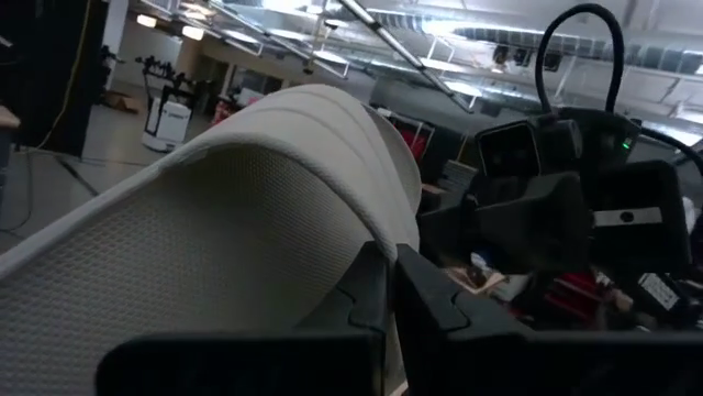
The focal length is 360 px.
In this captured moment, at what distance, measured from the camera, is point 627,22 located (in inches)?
118.22

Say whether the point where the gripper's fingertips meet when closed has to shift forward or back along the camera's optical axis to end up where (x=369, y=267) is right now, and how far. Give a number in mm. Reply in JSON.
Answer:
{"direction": "back", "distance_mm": 23}

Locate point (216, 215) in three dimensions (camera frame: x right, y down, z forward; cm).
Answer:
(-4.9, 0.5, 12.7)

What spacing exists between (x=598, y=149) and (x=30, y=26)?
15.073 feet

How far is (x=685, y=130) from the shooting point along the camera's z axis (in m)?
3.693

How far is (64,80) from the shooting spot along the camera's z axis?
3.576 m

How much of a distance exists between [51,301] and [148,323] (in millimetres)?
27

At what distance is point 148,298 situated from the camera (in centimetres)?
11.2

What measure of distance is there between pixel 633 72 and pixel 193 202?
472.9cm

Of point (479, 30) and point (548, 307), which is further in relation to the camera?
point (479, 30)

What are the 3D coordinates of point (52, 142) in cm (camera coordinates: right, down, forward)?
(-320.4, -62.4, 373.8)

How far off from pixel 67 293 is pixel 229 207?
5.2cm

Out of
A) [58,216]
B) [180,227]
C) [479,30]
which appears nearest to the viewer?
[180,227]

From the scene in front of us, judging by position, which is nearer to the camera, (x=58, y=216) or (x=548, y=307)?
(x=58, y=216)

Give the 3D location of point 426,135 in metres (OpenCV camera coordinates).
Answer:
(1.061, -0.951, 5.181)

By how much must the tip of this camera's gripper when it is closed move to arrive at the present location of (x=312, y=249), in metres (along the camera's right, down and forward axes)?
(-0.027, 0.001, 0.038)

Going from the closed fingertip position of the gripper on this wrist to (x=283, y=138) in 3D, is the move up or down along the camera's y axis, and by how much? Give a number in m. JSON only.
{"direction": "up", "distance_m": 0.035}

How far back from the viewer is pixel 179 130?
5271 millimetres

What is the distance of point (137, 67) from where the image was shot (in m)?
5.328

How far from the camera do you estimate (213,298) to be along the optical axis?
128 millimetres

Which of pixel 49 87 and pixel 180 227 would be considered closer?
pixel 180 227

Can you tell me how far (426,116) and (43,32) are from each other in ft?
14.970

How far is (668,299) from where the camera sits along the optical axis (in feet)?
1.293

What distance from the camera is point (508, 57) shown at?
14.199ft

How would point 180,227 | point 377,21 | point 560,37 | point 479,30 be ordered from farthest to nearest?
1. point 377,21
2. point 479,30
3. point 560,37
4. point 180,227

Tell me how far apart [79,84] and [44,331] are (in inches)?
186.32

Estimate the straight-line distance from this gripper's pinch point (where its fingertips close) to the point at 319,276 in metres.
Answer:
0.048
